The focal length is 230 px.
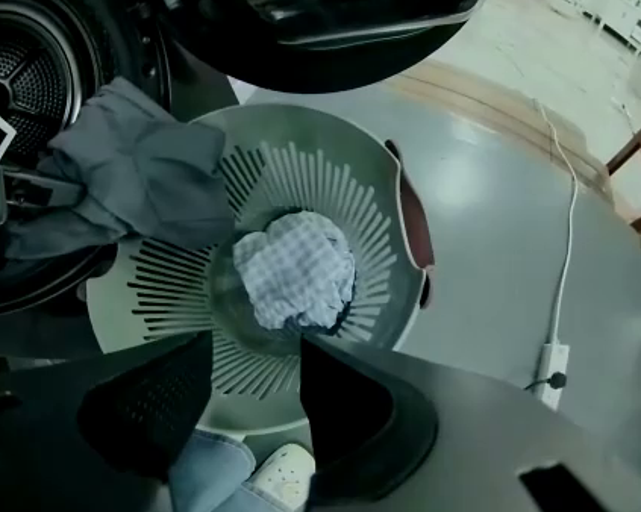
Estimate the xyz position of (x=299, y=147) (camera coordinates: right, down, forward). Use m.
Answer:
(-0.023, -0.140, 0.276)

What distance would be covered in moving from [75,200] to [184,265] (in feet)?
0.739

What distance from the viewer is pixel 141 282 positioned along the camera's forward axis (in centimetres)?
26.0

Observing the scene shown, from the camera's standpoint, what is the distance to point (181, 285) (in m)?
0.349

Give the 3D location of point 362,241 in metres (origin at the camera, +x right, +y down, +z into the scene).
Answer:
(0.061, -0.020, 0.336)

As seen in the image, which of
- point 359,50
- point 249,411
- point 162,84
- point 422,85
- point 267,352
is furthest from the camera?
point 422,85

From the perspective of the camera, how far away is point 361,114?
0.577 meters

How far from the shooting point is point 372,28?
18.0cm

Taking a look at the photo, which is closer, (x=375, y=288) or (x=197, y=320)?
(x=375, y=288)

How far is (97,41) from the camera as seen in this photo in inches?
9.13

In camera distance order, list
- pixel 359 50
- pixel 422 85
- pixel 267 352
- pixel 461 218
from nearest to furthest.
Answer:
1. pixel 359 50
2. pixel 267 352
3. pixel 461 218
4. pixel 422 85

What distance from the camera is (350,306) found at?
399 mm

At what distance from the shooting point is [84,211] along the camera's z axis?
16.1cm

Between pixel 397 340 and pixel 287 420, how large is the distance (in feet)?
0.311

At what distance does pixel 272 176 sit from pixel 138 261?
0.812 ft

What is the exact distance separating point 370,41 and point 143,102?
11.56 inches

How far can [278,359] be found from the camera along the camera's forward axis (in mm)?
376

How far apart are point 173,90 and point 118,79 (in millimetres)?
77

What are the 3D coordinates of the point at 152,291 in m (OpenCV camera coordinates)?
(-0.241, 0.060, 0.276)

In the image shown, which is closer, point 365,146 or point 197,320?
point 365,146

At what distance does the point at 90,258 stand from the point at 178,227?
16.1 cm

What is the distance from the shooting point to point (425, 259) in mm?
217
